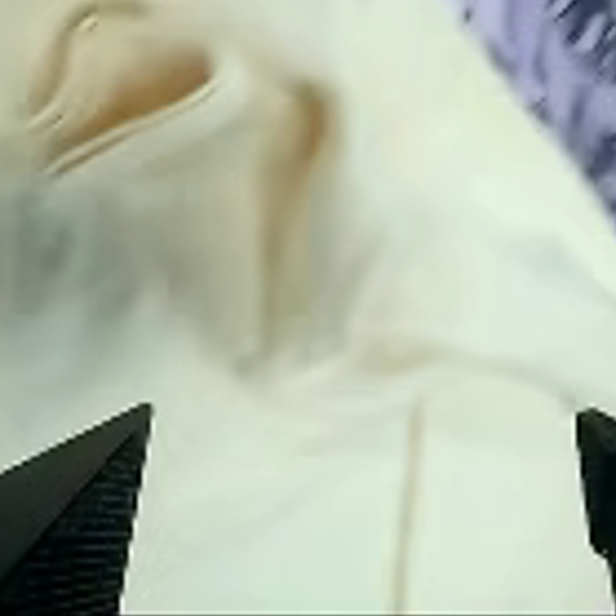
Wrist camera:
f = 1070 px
- What's the camera depth reading for the surface at <600, 148> in mm? A rough figure will do.
- The camera is 456 millimeters from the surface at <600, 148>.
- The surface at <405, 214> is how far from the camera in mm? A rough figure will do.
- It's 378 millimeters away.
- How far does the surface at <294, 11> lie from the point of view of this shot in mm? A rough figure will do.
- Looks like 329 millimeters.
- Give the depth of the surface at <276, 188> relative to the camera. Answer in mm. A rough figure will do.
- I'd say 336 millimeters.
- Give an estimate of the distance between the surface at <600, 148> and the surface at <276, 188>. Answer in mm. A rough figure will do.
- Best guess: 186 millimeters.
- What's the camera depth reading for the surface at <418, 471> in mm? A rough figure will do.
- It's roughly 408 millimeters from the lens.
- In terms of distance from the camera, does the surface at <365, 228> exceed the surface at <50, 378>? Answer yes or no.
- yes
